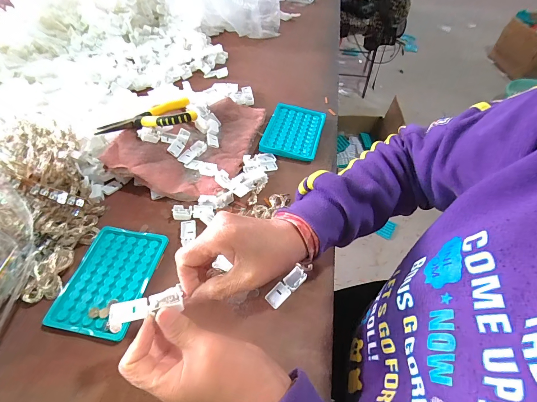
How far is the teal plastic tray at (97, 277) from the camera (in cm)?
35.3
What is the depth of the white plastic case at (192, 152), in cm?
47.5
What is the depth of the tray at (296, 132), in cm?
52.5
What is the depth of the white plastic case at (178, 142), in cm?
46.8
